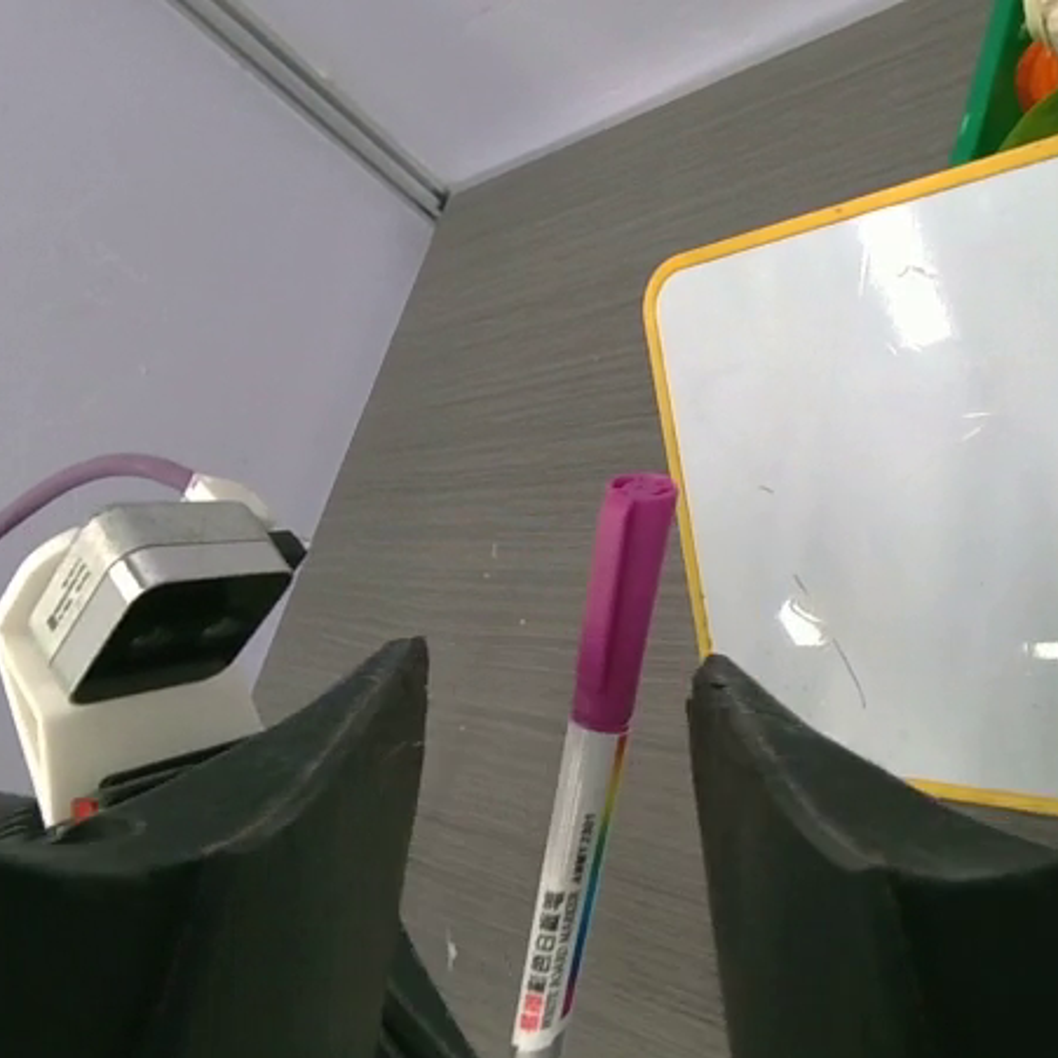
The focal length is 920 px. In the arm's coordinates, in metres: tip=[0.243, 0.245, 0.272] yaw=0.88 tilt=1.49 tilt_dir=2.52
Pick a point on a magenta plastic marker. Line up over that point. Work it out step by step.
Magenta plastic marker: pixel (639, 510)
Spot straight below the gripper: (585, 688)
Error right in the picture: about 0.021 m
Error up in the picture: about 0.020 m
Picture right, in the arm's axes = (cos(yaw), sin(yaw)) = (cos(0.88), sin(0.88)) = (0.637, 0.771)
Picture up, in the arm's axes = (-sin(yaw), cos(yaw)) = (-0.771, 0.637)
Move = error right * picture right + error up * picture up = 0.021 * (0.637, 0.771) + 0.020 * (-0.771, 0.637) = (-0.002, 0.029) m
Goal = tip + move = (0.243, 0.245) + (-0.002, 0.029) = (0.241, 0.274) m
Length of the move = sqrt((-0.002)^2 + 0.029^2) = 0.029 m
Lined up to begin with (within 0.02 m)? 0.029 >= 0.02, so no
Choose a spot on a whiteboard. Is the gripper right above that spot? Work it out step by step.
Whiteboard: pixel (993, 423)
Spot straight below the gripper: (585, 688)
Error right in the picture: about 0.046 m
Error up in the picture: about 0.126 m
Picture right, in the arm's axes = (cos(yaw), sin(yaw)) = (cos(0.88), sin(0.88)) = (0.637, 0.771)
Picture up, in the arm's axes = (-sin(yaw), cos(yaw)) = (-0.771, 0.637)
Move = error right * picture right + error up * picture up = 0.046 * (0.637, 0.771) + 0.126 * (-0.771, 0.637) = (-0.068, 0.116) m
Goal = tip + move = (0.243, 0.245) + (-0.068, 0.116) = (0.175, 0.361) m
Length of the move = sqrt((-0.068)^2 + 0.116^2) = 0.134 m
Lined up (within 0.02 m)? 0.134 >= 0.02, so no
